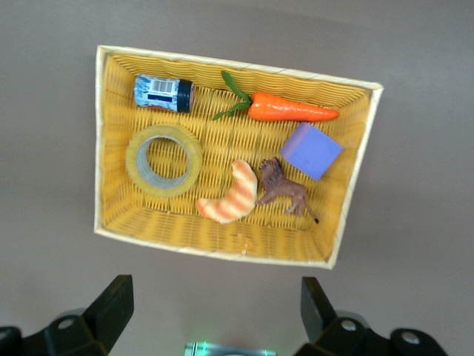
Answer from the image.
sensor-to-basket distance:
49.4cm.
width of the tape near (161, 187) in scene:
11.3cm.
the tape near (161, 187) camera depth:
44.7cm.
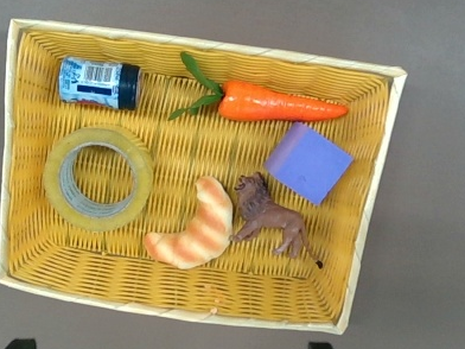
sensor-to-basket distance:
54.2cm.
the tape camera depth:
49.5cm.
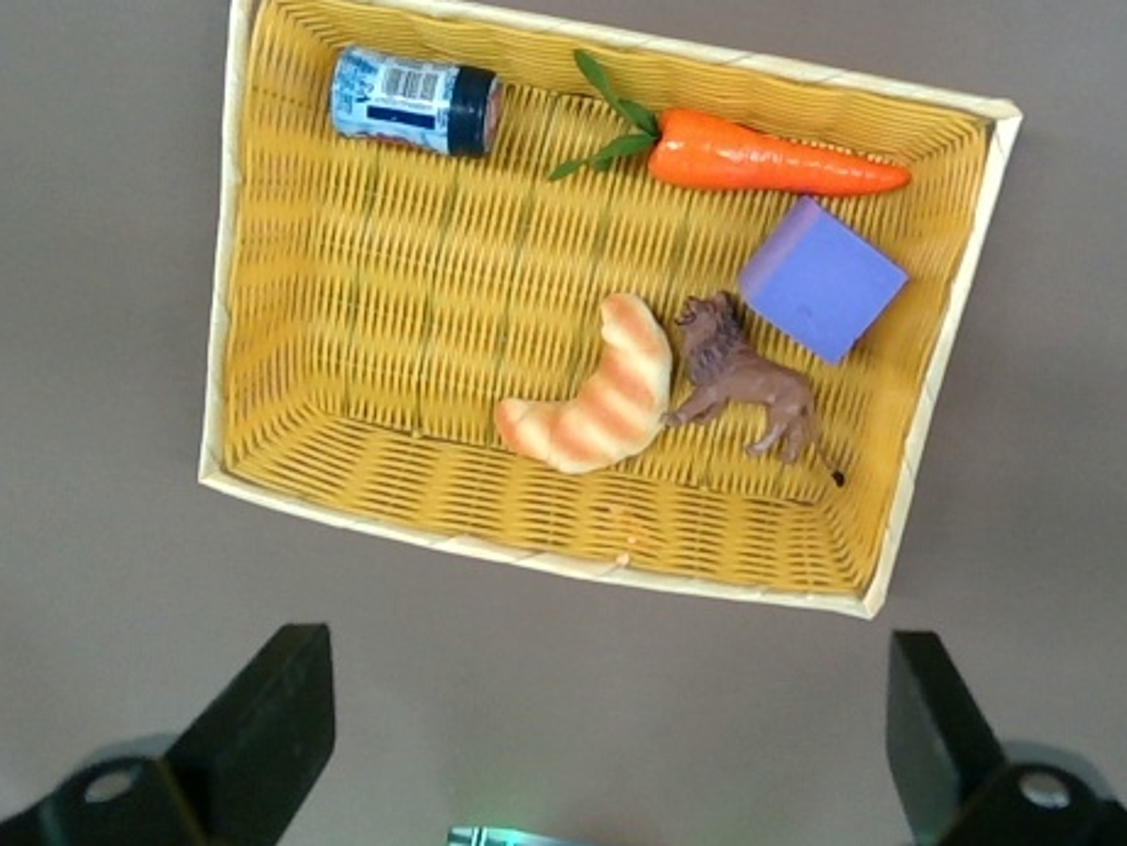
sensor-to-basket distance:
55.4cm.
